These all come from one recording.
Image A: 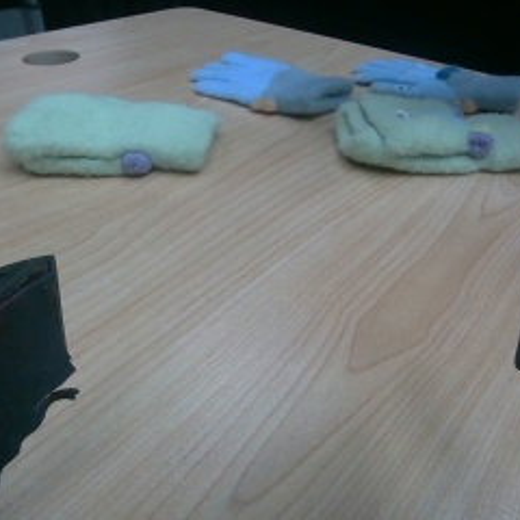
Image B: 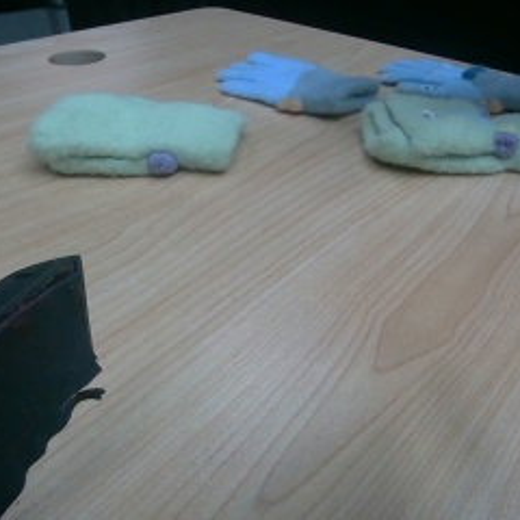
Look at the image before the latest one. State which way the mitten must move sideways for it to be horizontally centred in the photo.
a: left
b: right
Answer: b
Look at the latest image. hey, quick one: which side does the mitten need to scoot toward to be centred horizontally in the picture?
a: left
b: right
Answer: b
